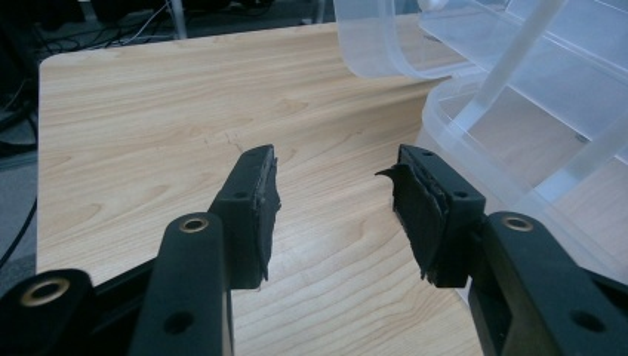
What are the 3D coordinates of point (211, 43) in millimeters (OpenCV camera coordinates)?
(-136, -178, 424)

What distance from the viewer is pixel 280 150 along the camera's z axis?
0.307 m

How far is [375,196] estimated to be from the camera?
282 millimetres

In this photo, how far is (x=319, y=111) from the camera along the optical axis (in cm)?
35.2

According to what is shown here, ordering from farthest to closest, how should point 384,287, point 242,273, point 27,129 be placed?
point 27,129 > point 384,287 > point 242,273

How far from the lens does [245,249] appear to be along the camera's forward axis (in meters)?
0.082

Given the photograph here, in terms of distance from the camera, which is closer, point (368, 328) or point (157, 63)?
point (368, 328)

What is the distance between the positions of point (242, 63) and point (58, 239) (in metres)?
0.273

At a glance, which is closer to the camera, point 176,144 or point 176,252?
point 176,252

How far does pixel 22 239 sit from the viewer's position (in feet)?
2.856

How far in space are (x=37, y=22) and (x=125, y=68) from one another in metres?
1.779

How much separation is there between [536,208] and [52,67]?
465mm

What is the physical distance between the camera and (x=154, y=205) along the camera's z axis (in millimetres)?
251

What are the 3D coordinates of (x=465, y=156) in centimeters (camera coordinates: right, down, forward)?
(8.8, -1.2, 18.5)

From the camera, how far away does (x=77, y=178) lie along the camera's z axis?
260 millimetres

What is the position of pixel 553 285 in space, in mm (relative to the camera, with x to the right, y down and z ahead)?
(42, 19, 56)

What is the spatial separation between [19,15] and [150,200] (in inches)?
72.24

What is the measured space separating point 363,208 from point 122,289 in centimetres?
22.1

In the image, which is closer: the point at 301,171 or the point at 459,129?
the point at 459,129

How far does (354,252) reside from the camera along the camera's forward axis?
243 millimetres

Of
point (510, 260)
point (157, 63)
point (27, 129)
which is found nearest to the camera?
point (510, 260)

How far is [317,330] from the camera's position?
20.3 centimetres

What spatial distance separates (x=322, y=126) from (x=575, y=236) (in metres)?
0.236
